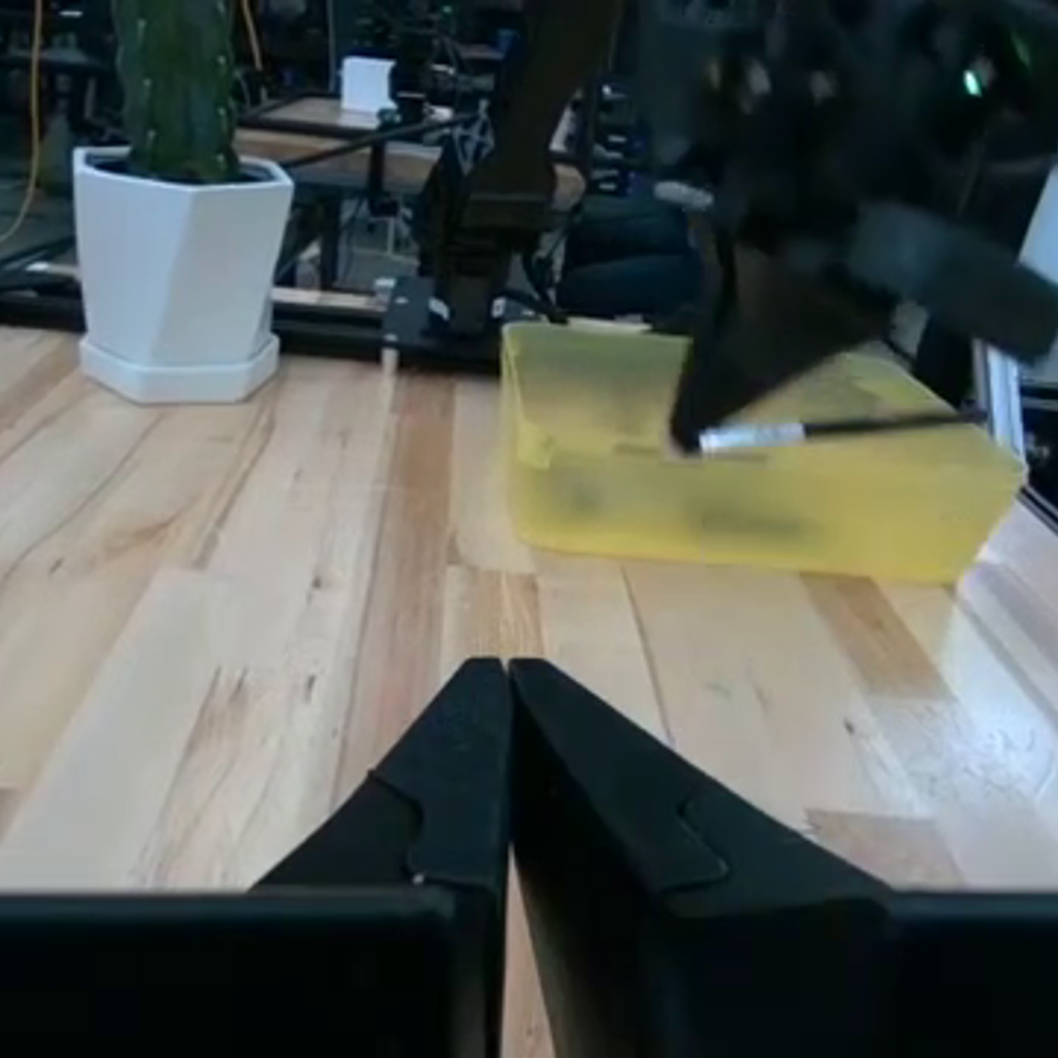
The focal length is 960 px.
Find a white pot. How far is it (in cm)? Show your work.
Location: (177, 245)
Edge pixels: (183, 186), (183, 401)
Apparent size = 401 - 186 = 215 px
Real size ≈ 13.3 cm
Depth = focal length × real size / apparent size = 960 × 13.3 / 215 = 59.4 cm
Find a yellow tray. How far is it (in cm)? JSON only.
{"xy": [883, 504], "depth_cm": 47.2}
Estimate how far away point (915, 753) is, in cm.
37.0
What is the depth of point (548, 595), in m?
0.450
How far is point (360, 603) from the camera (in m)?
0.427
